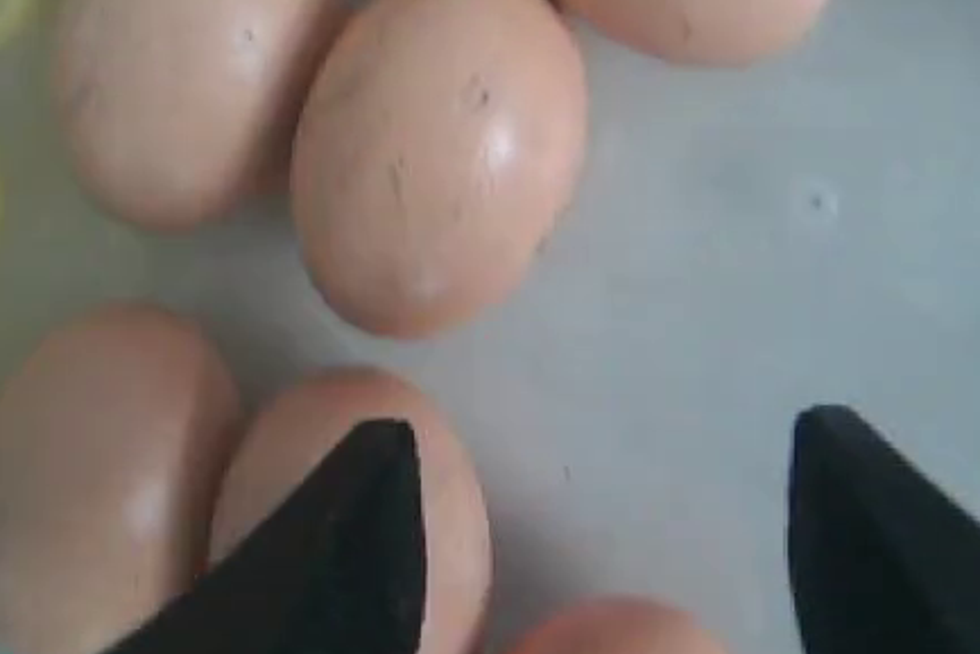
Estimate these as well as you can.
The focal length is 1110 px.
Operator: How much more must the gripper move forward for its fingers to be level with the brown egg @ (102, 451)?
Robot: 1.8 in
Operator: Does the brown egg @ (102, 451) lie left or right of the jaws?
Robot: left
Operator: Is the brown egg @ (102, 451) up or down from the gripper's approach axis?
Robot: down
